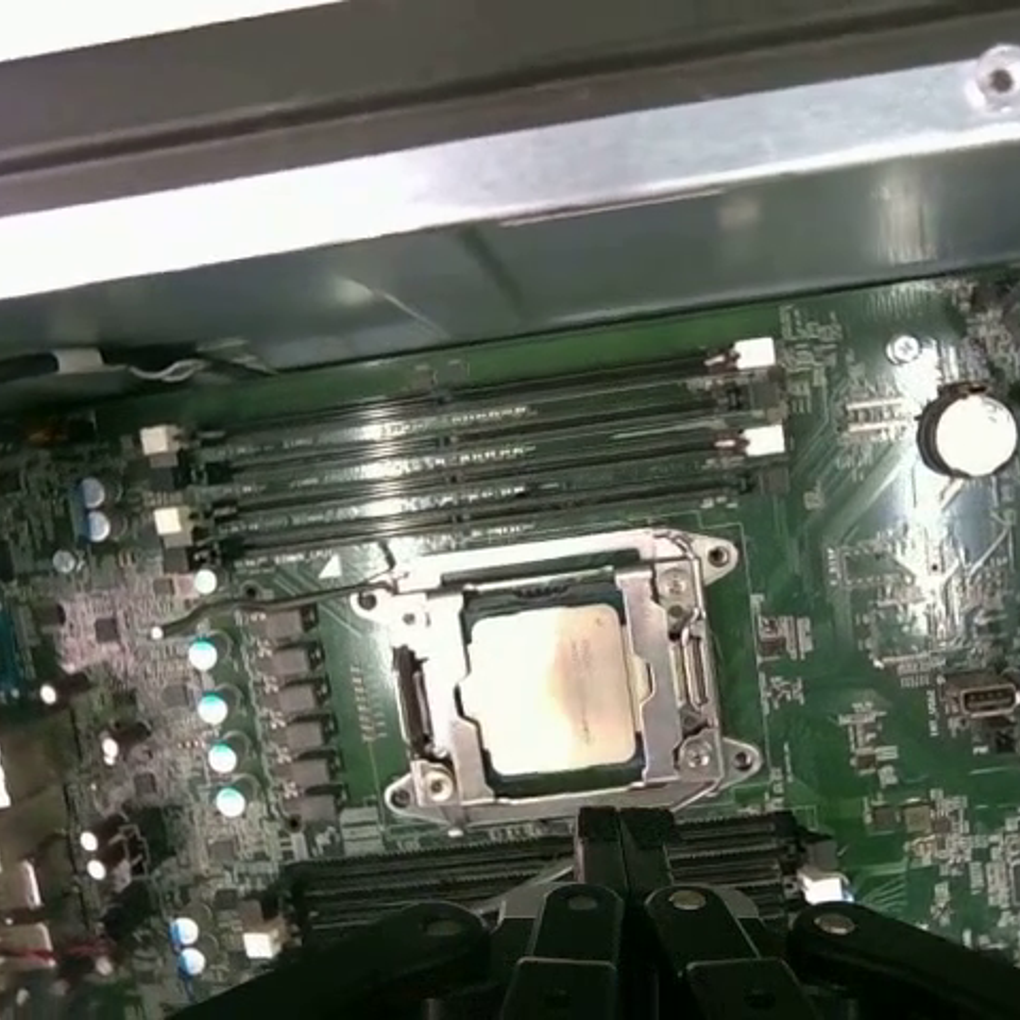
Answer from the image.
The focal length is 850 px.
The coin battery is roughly 0.024 meters across.
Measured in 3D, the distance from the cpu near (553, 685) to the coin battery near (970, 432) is 0.123 meters.
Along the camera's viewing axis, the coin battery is 0.210 meters out.
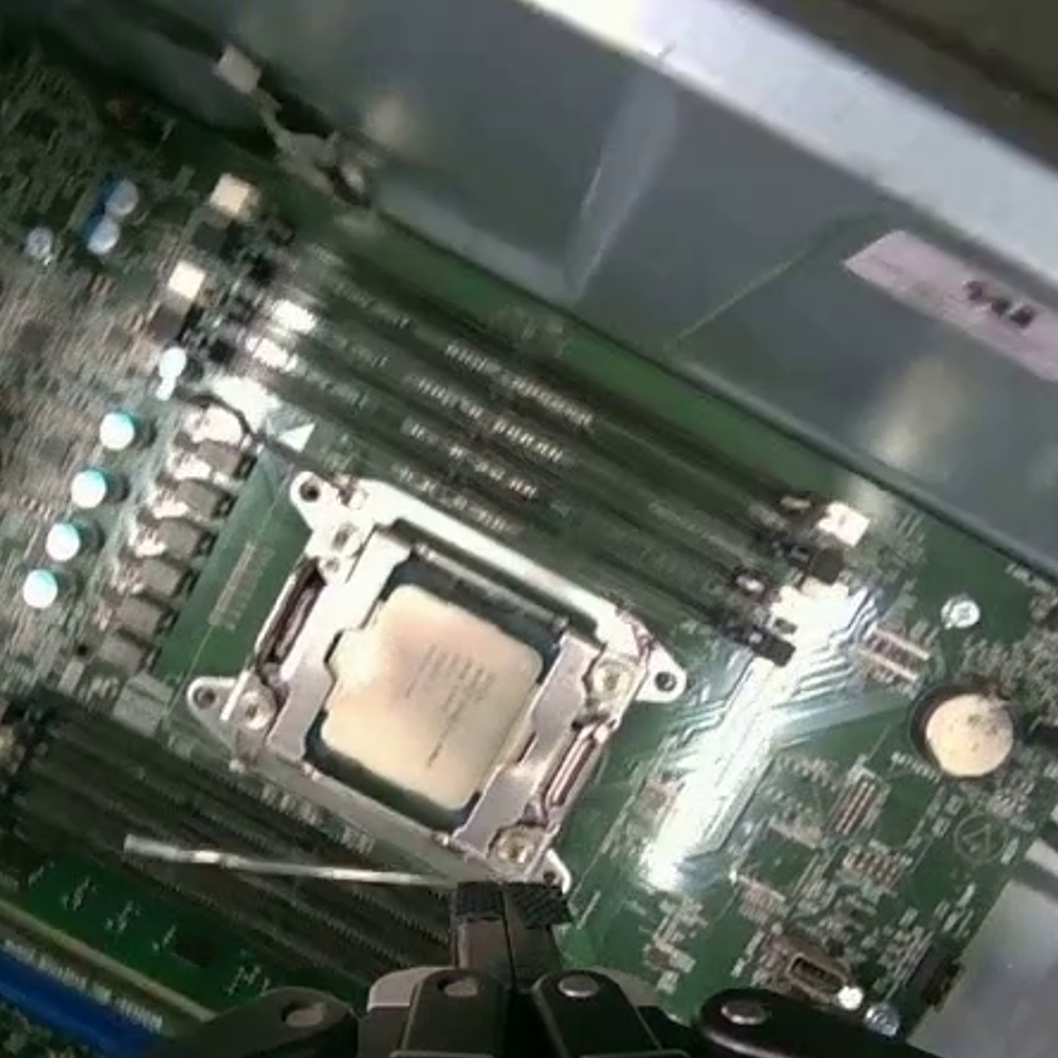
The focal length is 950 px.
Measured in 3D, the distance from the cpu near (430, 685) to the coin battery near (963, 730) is 0.123 meters.
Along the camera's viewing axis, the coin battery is 0.216 meters out.
